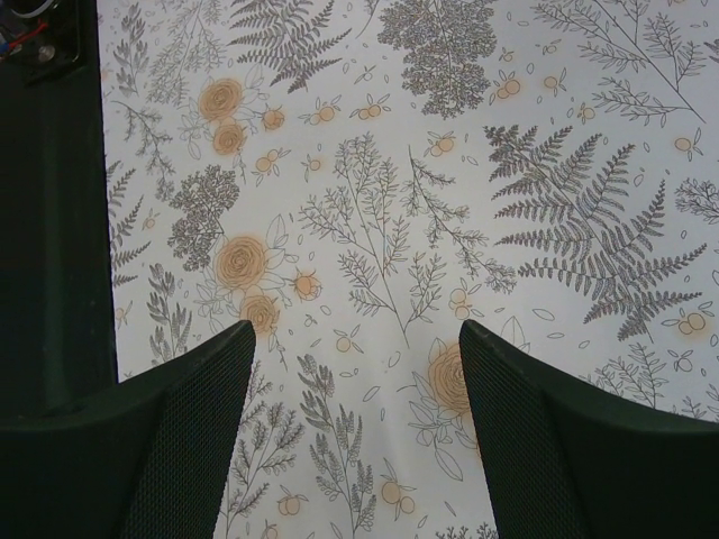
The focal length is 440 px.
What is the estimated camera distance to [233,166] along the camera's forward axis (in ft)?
1.11

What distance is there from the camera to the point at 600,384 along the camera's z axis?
0.24 meters

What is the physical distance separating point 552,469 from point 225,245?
28.2 centimetres

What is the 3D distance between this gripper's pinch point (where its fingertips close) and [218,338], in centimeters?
4.6

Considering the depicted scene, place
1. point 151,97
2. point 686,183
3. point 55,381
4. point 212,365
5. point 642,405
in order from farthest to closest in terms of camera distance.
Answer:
point 151,97, point 55,381, point 686,183, point 212,365, point 642,405

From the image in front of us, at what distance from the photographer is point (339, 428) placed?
0.869ft

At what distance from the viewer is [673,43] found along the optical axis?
0.28 meters

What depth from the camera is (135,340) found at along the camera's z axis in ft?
1.04

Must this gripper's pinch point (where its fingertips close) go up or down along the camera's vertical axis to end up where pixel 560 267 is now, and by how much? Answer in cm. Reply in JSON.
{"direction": "up", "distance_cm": 2.3}

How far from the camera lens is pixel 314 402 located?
0.27 m

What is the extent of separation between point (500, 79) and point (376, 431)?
9.69 inches

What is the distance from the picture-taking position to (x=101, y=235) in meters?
0.35

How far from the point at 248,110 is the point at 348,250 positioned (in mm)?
151

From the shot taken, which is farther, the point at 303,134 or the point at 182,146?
the point at 182,146

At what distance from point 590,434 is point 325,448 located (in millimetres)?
221

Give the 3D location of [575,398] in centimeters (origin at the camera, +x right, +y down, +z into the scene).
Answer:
(4.1, 2.3, 8.3)

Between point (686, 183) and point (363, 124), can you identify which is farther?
point (363, 124)

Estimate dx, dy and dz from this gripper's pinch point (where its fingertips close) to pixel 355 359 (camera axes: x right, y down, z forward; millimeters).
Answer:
(-1, 34, 124)

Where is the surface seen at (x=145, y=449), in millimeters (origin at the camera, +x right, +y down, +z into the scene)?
(-37, 30, 76)

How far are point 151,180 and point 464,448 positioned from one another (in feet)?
1.01

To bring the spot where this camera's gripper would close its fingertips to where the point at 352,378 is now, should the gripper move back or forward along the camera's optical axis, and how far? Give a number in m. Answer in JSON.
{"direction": "forward", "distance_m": 0.122}

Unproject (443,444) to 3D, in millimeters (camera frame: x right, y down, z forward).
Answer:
(47, 96, 248)

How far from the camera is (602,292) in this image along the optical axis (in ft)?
0.81

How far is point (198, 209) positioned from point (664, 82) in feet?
1.07

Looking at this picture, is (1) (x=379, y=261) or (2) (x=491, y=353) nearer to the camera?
(2) (x=491, y=353)

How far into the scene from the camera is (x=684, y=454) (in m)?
0.05

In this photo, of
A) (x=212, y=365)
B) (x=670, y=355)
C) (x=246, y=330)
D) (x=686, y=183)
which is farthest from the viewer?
(x=686, y=183)
